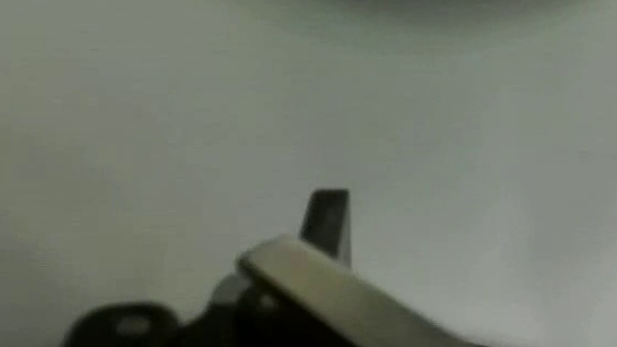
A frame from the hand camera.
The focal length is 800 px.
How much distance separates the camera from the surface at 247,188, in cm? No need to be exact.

34 cm.

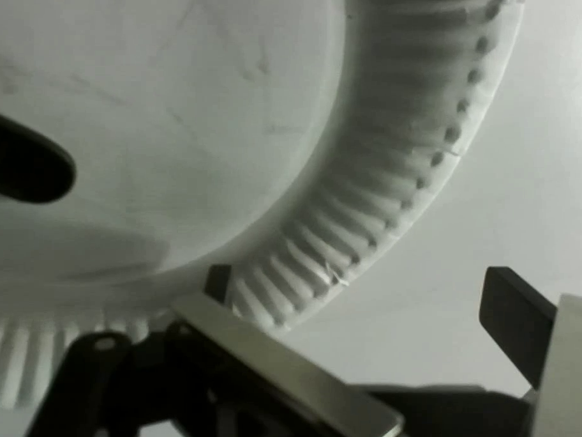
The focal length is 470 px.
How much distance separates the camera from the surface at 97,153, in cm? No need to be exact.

13 cm.

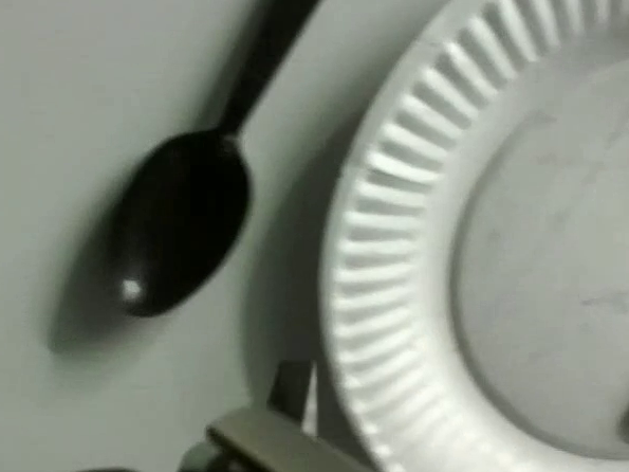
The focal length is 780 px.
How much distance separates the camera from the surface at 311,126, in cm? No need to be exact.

24 cm.

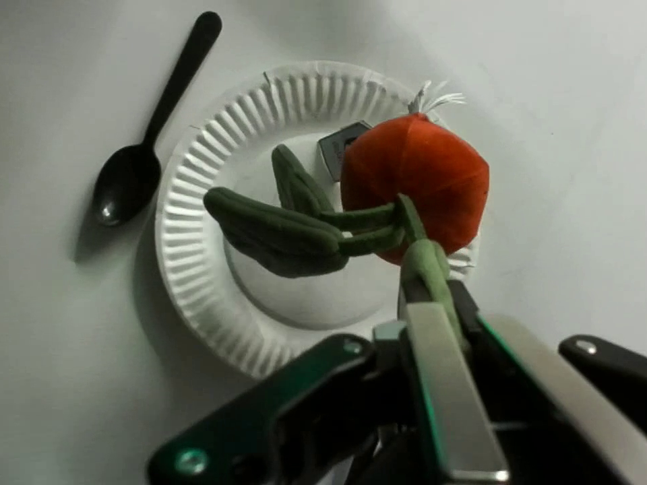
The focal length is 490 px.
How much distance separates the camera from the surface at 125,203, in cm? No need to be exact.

33 cm.

